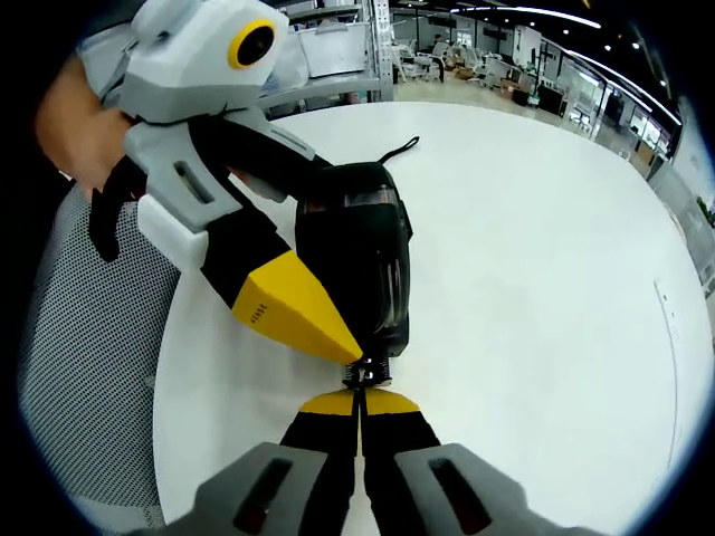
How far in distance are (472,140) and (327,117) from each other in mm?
240

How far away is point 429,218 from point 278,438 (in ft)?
0.65

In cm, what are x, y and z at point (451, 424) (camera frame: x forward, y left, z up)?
(10.8, -5.1, -8.5)

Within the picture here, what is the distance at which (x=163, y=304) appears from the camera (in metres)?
0.18

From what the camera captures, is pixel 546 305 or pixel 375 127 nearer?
pixel 546 305

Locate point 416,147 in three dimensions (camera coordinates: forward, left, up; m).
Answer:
(0.256, -0.067, 0.158)

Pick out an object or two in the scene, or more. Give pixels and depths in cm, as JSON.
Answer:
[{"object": "small metal hook", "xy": [360, 376], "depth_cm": 10.7}]

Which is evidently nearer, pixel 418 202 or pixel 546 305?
pixel 546 305

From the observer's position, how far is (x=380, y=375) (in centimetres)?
10.7

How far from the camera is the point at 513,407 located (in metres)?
0.11

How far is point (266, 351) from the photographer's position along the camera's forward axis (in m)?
0.14

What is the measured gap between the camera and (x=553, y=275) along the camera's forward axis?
15.0 cm

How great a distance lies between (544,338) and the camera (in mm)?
125

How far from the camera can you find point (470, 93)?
2.66 metres

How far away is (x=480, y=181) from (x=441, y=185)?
0.161 feet

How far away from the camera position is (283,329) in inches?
3.08

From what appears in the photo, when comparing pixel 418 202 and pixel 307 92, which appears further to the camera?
pixel 307 92

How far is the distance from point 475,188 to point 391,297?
0.607 feet
